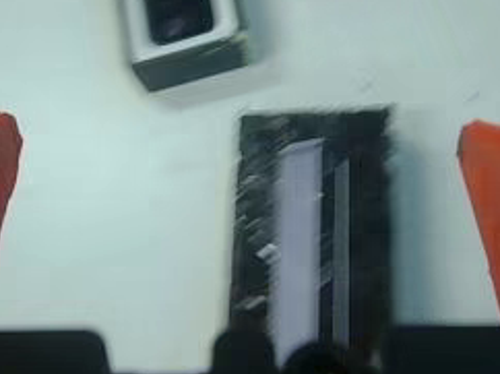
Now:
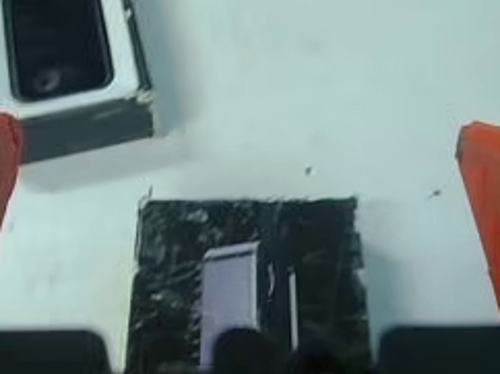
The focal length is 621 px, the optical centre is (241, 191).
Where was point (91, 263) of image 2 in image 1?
[208, 160]
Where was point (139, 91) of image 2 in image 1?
[237, 32]
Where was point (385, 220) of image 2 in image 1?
[428, 124]
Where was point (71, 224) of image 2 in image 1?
[193, 133]
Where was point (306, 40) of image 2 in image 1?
out of view
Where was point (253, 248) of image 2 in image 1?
[316, 147]
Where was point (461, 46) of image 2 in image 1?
out of view
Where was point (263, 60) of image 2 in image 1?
out of view
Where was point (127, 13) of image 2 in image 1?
out of view
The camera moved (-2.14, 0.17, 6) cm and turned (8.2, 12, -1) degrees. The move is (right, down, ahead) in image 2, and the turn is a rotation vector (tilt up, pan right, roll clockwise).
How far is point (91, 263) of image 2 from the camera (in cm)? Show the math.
Match in image 1: (208, 160)
Lens distortion: small
With the camera's turn undone = (208, 160) rotated by (-8.2, -12, 1) degrees = (73, 248)
Parallax in x = 73 - 91 = -18 px
Pixels from centre = 73 - 241 = -168 px
Depth = (focal length · move right - pixels from centre · move ahead) / parallax = (621 · (-2.14) - (-168) · 6) / (-18) = (-1328.94 - (-1008)) / (-18) = -320.94 / (-18) = 17.8 cm
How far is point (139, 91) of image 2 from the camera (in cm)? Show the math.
Match in image 1: (237, 32)
Lens distortion: small
With the camera's turn undone = (237, 32) rotated by (-8.2, -12, 1) degrees = (108, 121)
Parallax in x = 108 - 139 = -31 px
Pixels from centre = 108 - 241 = -133 px
Depth = (focal length · move right - pixels from centre · move ahead) / parallax = (621 · (-2.14) - (-133) · 6) / (-31) = (-1328.94 - (-798)) / (-31) = -530.94 / (-31) = 17.1 cm
